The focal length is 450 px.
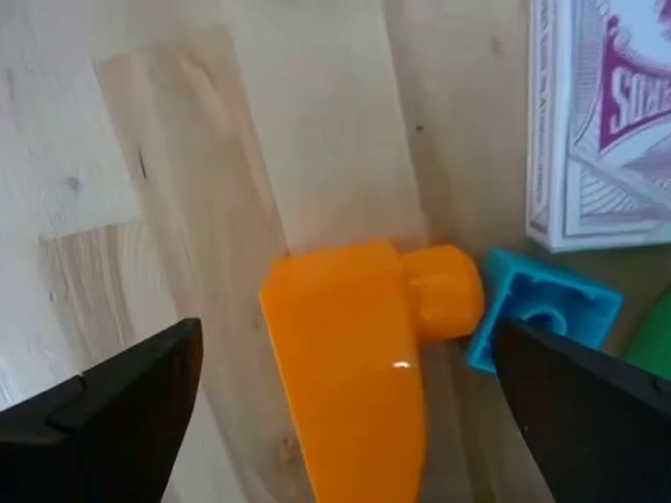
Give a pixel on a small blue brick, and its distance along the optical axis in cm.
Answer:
[544, 315], 12.8 cm

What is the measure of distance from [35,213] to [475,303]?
0.141 meters

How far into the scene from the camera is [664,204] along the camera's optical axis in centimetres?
12.0

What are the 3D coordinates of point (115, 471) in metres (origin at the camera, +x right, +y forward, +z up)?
(-0.034, 0.067, -0.034)

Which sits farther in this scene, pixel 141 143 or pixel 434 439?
pixel 434 439

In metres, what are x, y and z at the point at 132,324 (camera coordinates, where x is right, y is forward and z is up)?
(-0.071, 0.154, -0.026)

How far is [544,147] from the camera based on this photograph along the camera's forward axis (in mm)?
124

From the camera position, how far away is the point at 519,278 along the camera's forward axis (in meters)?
0.126

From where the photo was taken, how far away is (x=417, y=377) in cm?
12.2

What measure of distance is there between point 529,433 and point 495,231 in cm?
6.6

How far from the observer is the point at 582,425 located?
7.8cm

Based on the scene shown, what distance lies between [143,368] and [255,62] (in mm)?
94

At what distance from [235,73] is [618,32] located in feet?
0.324

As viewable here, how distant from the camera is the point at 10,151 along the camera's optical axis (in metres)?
0.139

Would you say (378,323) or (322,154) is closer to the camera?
(378,323)

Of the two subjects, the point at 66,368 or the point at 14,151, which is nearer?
the point at 14,151

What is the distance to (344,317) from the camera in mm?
117

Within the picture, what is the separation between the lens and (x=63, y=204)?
14.3 cm

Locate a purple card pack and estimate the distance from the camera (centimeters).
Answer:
(642, 126), 11.6 centimeters

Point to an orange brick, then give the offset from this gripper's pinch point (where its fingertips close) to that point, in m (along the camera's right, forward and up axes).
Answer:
(348, 363), offset (0.000, 0.010, -0.010)
